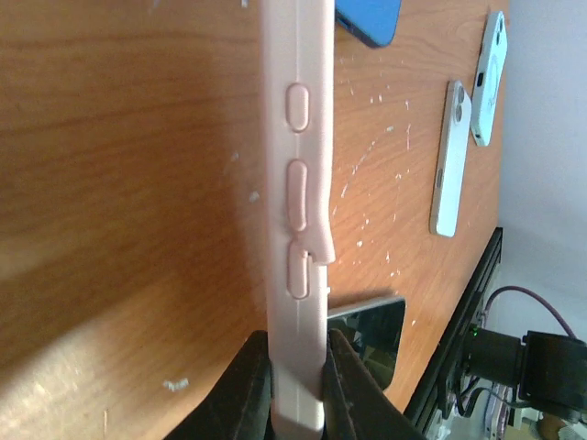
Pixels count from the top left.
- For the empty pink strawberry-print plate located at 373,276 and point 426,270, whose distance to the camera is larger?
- I can't spot any empty pink strawberry-print plate.
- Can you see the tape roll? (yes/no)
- no
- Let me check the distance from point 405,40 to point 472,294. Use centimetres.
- approx. 39.7 cm
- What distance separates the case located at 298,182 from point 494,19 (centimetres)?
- approx. 49.0 cm
